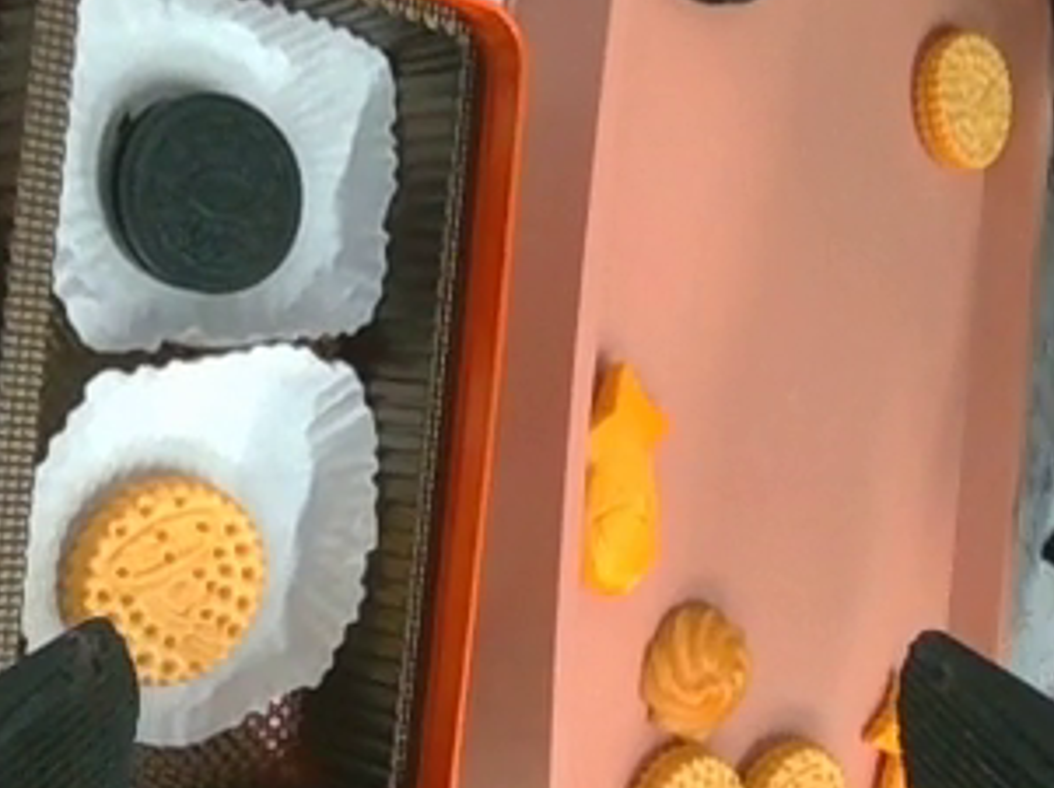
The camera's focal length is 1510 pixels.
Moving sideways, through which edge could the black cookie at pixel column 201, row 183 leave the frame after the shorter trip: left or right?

left

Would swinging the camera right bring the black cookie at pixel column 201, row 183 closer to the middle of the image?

no

